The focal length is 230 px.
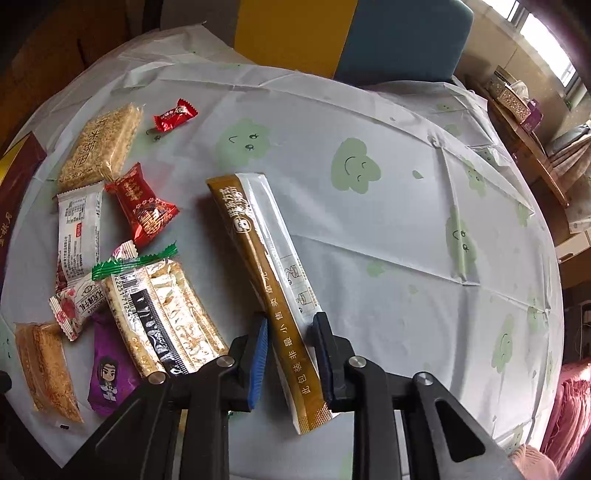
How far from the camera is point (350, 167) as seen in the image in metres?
0.18

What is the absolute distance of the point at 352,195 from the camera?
0.546 feet

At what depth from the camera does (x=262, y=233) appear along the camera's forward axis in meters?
0.12

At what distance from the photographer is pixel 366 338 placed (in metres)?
0.13

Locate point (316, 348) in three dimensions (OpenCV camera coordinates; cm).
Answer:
(1.1, 4.0, 9.4)

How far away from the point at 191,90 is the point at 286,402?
30.7 centimetres

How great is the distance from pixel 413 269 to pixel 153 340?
172 millimetres

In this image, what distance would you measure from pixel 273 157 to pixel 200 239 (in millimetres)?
87

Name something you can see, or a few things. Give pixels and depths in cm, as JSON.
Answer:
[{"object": "long gold-and-white snack packet", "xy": [266, 266], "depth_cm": 11.7}]

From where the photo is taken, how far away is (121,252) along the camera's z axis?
0.11 metres

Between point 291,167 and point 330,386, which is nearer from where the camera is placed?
point 330,386

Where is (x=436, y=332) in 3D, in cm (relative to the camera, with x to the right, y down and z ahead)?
(10.8, 5.5, 13.7)

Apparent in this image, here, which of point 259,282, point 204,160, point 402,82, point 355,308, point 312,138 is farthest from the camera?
point 402,82

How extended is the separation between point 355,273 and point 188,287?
0.336ft

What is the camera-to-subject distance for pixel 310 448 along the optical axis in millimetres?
101

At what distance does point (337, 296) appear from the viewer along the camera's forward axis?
0.454ft

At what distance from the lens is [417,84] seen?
17.85 inches

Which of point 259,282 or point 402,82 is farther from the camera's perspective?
point 402,82
